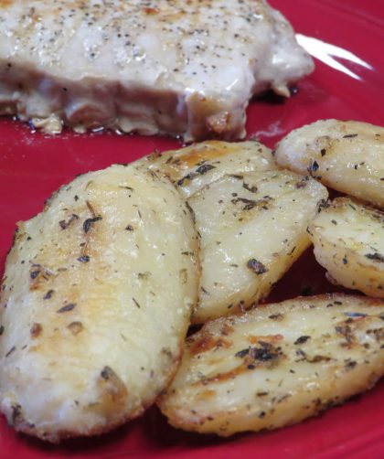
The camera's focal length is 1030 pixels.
camera depth of the golden browned potato @ (250, 235) (millimetres) = 267
the spot at (37, 293) depth from viewpoint (millimetres) = 242
camera range to the spot at (133, 186) (millimetres) = 262
